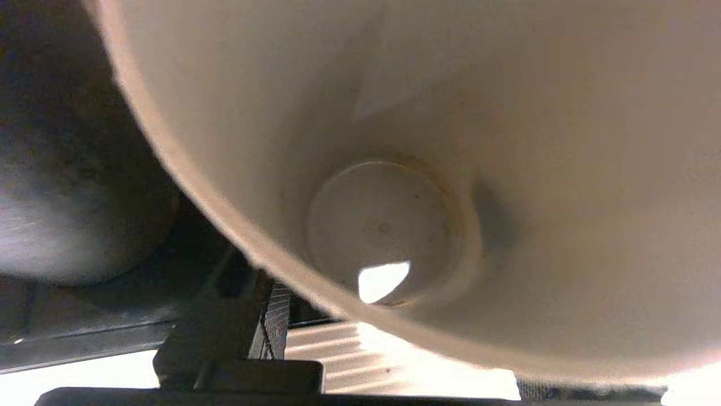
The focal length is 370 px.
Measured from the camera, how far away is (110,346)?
0.122 meters

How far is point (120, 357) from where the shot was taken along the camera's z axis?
0.121 m

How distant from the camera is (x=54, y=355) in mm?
120

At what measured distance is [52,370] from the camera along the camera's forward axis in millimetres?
121

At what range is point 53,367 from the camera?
12.0 cm

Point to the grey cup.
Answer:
[383, 225]
